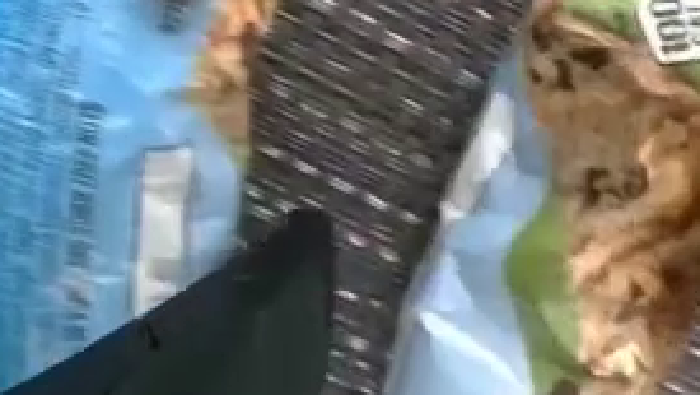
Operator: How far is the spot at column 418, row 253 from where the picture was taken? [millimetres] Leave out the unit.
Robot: 115
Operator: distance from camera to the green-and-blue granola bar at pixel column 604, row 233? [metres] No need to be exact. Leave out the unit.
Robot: 0.09
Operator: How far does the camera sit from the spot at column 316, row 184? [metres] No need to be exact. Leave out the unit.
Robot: 0.11
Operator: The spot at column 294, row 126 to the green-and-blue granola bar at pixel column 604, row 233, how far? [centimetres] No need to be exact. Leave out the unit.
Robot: 4
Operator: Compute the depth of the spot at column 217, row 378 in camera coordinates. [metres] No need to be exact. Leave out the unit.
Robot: 0.07
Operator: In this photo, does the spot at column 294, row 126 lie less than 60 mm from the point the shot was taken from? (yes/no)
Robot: No.
